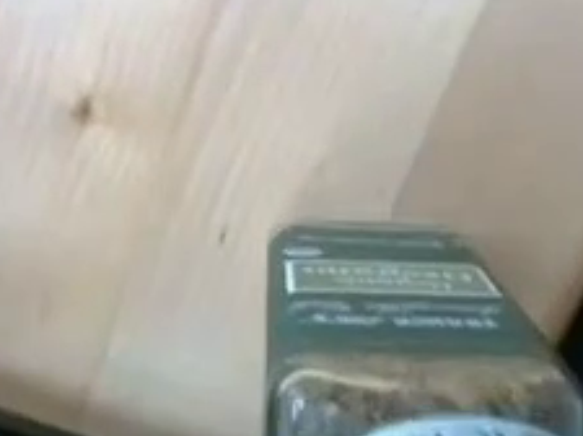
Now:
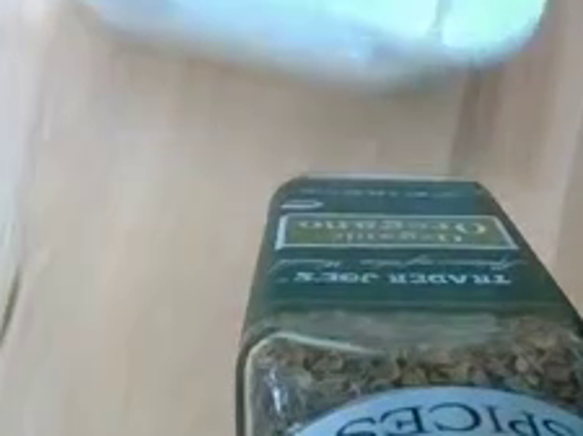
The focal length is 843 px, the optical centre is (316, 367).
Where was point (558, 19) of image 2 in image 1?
out of view
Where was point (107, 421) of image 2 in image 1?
out of view
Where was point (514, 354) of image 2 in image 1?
moved
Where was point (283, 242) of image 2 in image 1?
moved
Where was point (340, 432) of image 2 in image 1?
moved
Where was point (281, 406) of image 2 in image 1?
moved
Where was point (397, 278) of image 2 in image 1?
moved
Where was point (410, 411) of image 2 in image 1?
moved
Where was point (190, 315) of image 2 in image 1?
out of view
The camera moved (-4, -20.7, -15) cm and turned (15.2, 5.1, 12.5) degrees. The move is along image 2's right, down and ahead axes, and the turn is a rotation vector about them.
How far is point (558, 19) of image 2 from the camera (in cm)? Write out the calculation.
Same point in image 1: out of view, so can't triangulate
Estimated depth ≈ 29.8 cm
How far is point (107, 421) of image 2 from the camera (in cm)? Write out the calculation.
Same point in image 1: out of view, so can't triangulate
Estimated depth ≈ 28.6 cm
